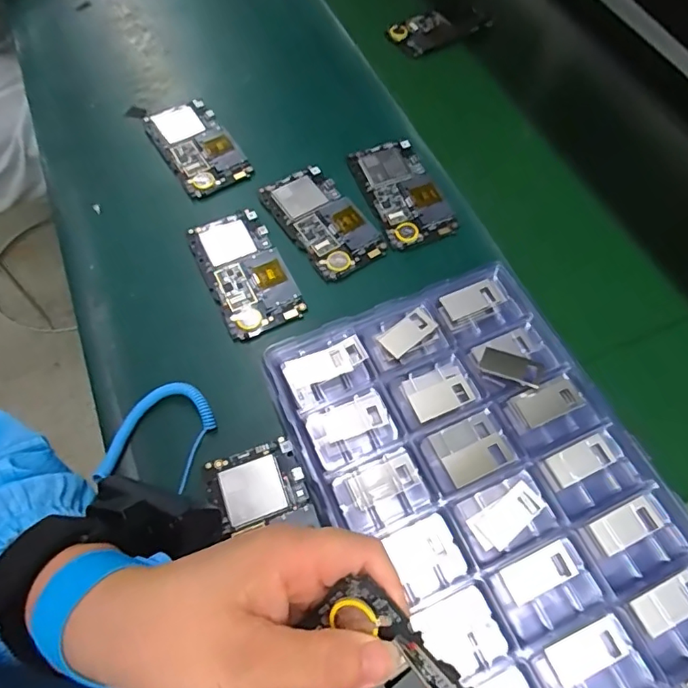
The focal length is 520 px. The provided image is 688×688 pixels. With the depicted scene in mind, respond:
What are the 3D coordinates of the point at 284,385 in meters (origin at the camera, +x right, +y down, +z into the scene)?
(-0.041, 0.029, 0.365)

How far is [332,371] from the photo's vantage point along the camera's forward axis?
373 millimetres

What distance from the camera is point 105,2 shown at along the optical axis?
67.1 cm

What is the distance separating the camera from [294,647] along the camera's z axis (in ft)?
0.596

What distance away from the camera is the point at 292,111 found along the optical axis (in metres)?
0.614

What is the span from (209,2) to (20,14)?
0.223 metres

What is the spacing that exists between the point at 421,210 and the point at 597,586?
33.4 cm

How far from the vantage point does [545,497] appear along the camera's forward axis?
32.5 cm

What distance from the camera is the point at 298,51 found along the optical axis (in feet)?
2.071

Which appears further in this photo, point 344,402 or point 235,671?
point 344,402

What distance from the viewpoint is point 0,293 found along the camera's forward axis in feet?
4.428

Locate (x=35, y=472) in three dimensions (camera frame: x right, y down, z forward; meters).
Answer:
(-0.154, 0.064, 0.264)

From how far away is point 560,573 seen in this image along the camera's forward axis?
0.305 metres

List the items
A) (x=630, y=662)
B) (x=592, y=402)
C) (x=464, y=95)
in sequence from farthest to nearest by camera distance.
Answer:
(x=464, y=95) → (x=592, y=402) → (x=630, y=662)

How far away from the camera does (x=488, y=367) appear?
37.0cm

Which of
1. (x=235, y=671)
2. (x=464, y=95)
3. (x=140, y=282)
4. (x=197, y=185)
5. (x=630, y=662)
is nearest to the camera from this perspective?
(x=235, y=671)

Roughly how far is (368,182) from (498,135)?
179mm

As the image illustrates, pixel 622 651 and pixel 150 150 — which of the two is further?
pixel 150 150

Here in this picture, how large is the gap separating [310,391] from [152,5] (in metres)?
0.584

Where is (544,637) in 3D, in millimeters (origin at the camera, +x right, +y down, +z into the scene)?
(116, 170, 290)

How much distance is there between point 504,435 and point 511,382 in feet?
0.126

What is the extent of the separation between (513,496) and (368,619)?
0.165m

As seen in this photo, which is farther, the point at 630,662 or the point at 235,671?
the point at 630,662
